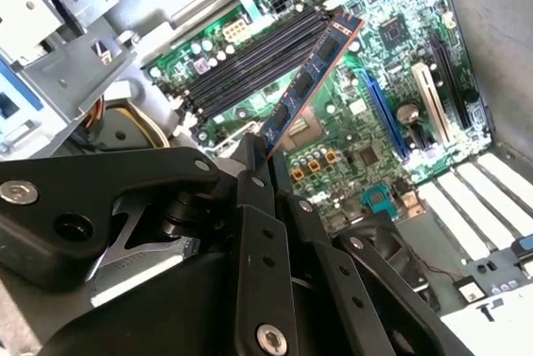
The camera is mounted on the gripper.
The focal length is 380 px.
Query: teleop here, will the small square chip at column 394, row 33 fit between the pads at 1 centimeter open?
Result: no
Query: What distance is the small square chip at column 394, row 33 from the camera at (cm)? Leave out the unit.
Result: 31.4
